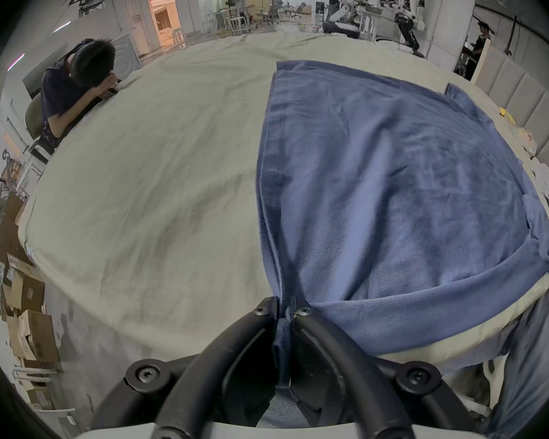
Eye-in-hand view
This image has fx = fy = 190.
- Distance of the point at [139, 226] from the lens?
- ~0.157 m
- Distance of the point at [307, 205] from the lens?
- ~0.157 m
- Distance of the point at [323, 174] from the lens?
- ~0.170 m
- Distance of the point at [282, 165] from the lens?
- ~0.177 m
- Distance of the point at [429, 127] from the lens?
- ~0.207 m
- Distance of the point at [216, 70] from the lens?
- ~0.334 m
